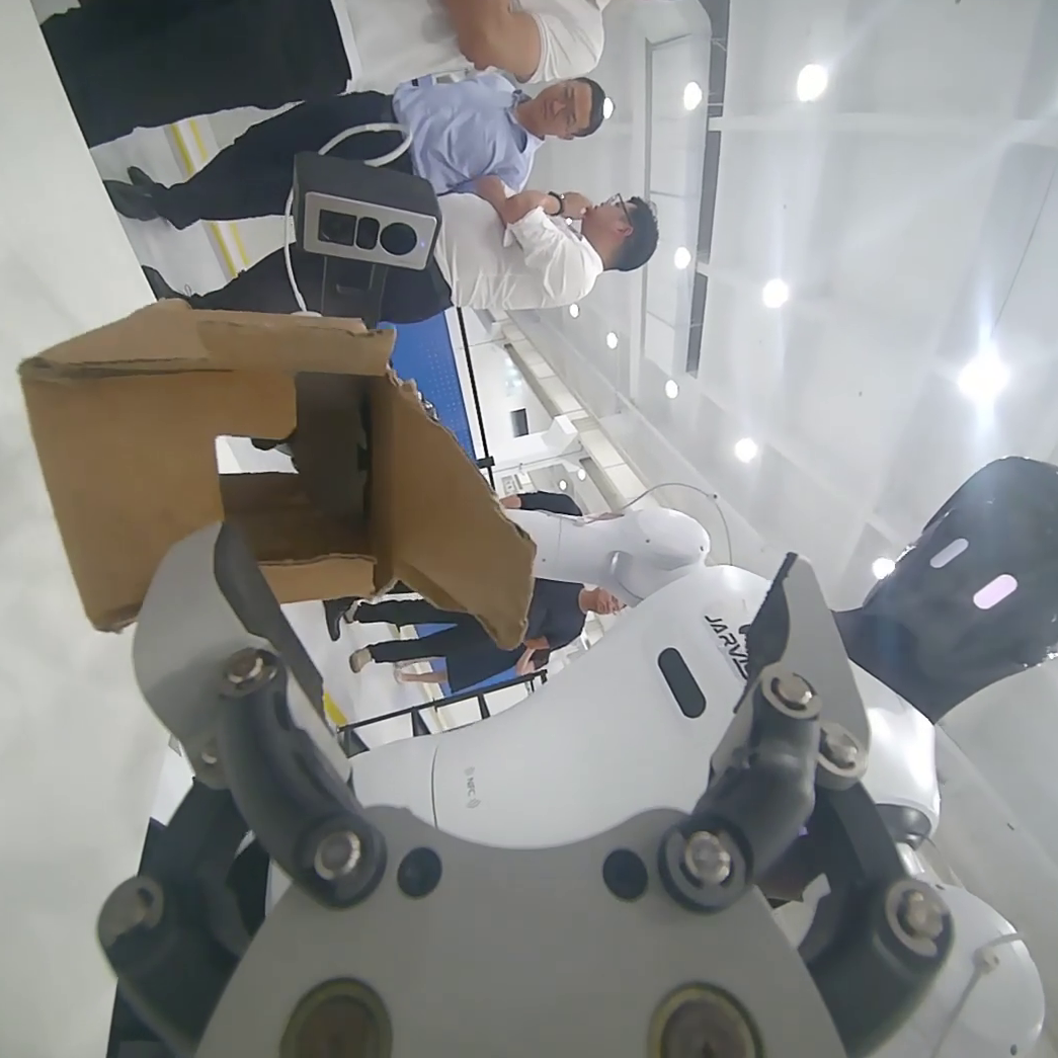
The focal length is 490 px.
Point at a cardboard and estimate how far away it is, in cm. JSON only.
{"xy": [131, 406], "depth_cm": 11.1}
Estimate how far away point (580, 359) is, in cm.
619.9
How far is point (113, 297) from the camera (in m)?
0.458
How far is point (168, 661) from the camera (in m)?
0.075
